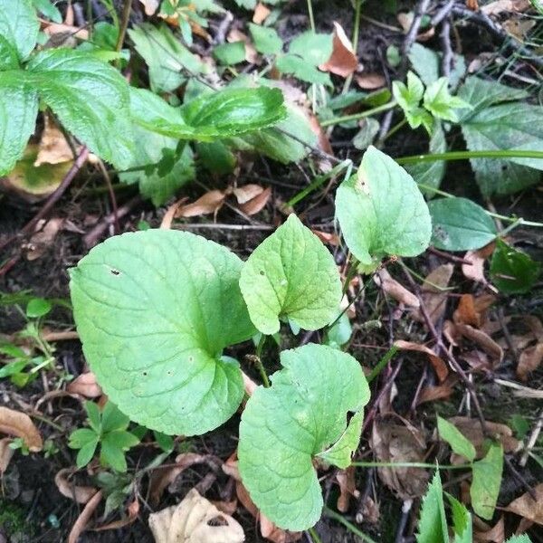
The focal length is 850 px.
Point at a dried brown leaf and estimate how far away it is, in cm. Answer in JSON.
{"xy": [341, 54], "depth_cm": 40.5}
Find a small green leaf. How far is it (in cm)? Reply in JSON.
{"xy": [163, 328], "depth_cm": 27.5}
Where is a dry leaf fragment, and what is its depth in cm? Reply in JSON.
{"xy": [435, 292], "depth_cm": 35.9}
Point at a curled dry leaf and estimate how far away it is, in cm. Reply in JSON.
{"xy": [400, 452], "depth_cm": 32.3}
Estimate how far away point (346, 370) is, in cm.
27.8
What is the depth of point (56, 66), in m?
0.289
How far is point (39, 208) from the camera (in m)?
0.361
